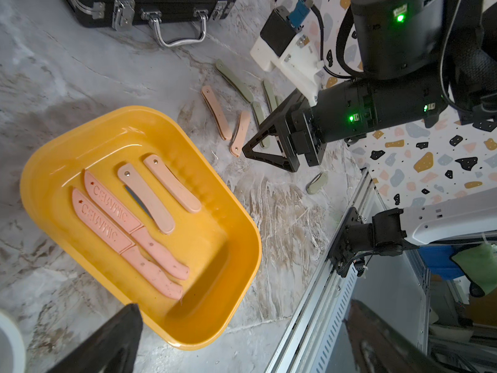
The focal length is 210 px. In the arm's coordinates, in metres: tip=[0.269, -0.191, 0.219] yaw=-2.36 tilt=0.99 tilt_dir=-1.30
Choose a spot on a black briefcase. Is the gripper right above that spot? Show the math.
Black briefcase: pixel (118, 14)
Where the gripper would land: (143, 289)
Gap right in the image ~ -0.089 m
Gap up in the image ~ 0.318 m
Image right, in the arm's axes = (cos(yaw), sin(yaw)) = (cos(-2.36), sin(-2.36)) = (-0.710, -0.704)
Image up, in the arm's axes = (-sin(yaw), cos(yaw)) = (0.704, -0.710)
Move = gap right * image right + gap up * image up = -0.089 * (-0.710, -0.704) + 0.318 * (0.704, -0.710) = (0.287, -0.163) m
Goal = tip + move = (0.269, -0.191) + (0.287, -0.163) = (0.556, -0.354) m
Length of the move = sqrt(0.287**2 + (-0.163)**2) = 0.330 m
Lined up (within 0.02 m)? 0.330 >= 0.02, so no
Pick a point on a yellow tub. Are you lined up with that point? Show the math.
Yellow tub: pixel (213, 241)
Where the gripper would land: (143, 289)
Gap right in the image ~ 0.089 m
Gap up in the image ~ 0.060 m
Image right, in the arm's axes = (cos(yaw), sin(yaw)) = (cos(-2.36), sin(-2.36)) = (-0.710, -0.704)
Image up, in the arm's axes = (-sin(yaw), cos(yaw)) = (0.704, -0.710)
Move = gap right * image right + gap up * image up = 0.089 * (-0.710, -0.704) + 0.060 * (0.704, -0.710) = (-0.021, -0.105) m
Goal = tip + move = (0.269, -0.191) + (-0.021, -0.105) = (0.248, -0.296) m
Length of the move = sqrt((-0.021)**2 + (-0.105)**2) = 0.107 m
Lined up (within 0.02 m)? 0.107 >= 0.02, so no
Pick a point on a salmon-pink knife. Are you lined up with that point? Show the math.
Salmon-pink knife: pixel (99, 193)
Where the gripper would land: (143, 289)
Gap right in the image ~ -0.065 m
Gap up in the image ~ 0.097 m
Image right, in the arm's axes = (cos(yaw), sin(yaw)) = (cos(-2.36), sin(-2.36)) = (-0.710, -0.704)
Image up, in the arm's axes = (-sin(yaw), cos(yaw)) = (0.704, -0.710)
Move = gap right * image right + gap up * image up = -0.065 * (-0.710, -0.704) + 0.097 * (0.704, -0.710) = (0.114, -0.023) m
Goal = tip + move = (0.269, -0.191) + (0.114, -0.023) = (0.383, -0.214) m
Length of the move = sqrt(0.114**2 + (-0.023)**2) = 0.116 m
Lined up (within 0.02 m)? 0.116 >= 0.02, so no
